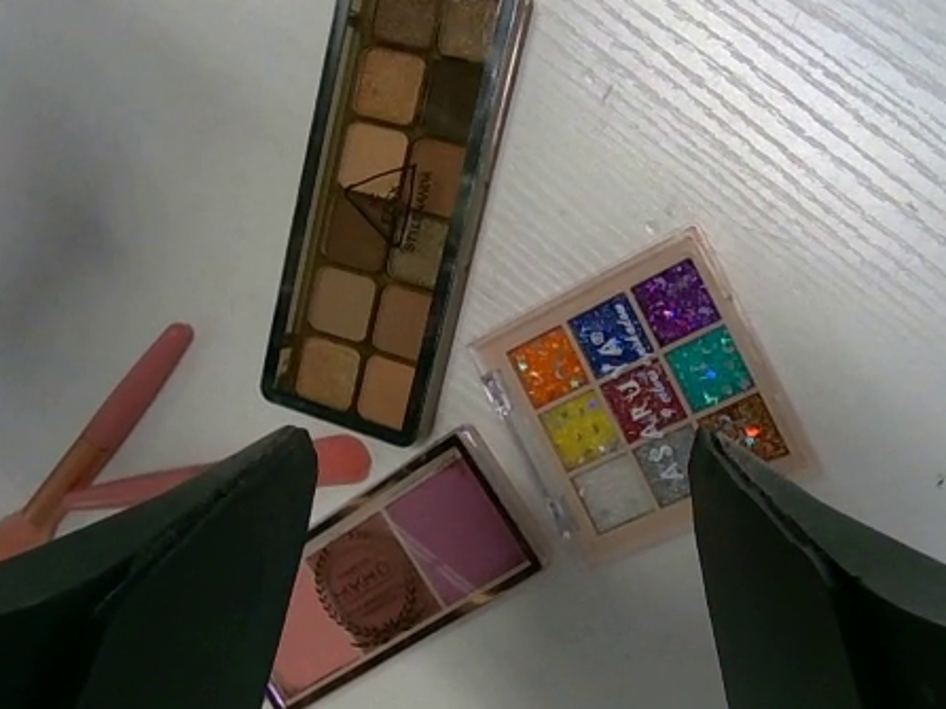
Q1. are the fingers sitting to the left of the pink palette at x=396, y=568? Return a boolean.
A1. false

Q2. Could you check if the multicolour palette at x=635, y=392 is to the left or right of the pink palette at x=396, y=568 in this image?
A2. right

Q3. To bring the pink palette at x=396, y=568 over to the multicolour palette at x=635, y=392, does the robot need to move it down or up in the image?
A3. up

